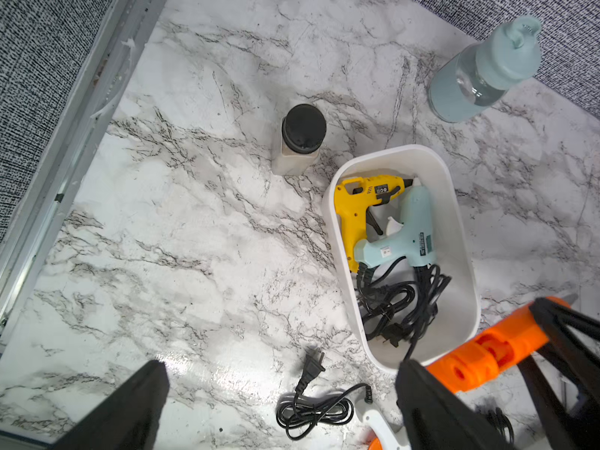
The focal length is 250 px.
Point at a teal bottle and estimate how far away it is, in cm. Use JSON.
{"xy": [500, 61], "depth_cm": 28.4}
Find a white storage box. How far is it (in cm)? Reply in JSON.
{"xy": [410, 161], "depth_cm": 31.8}
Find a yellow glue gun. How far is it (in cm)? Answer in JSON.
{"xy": [378, 189], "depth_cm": 32.5}
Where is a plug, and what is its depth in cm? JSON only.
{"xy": [313, 368], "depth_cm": 32.7}
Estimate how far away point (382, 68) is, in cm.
37.0
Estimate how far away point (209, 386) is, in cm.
32.1
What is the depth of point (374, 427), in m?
0.330
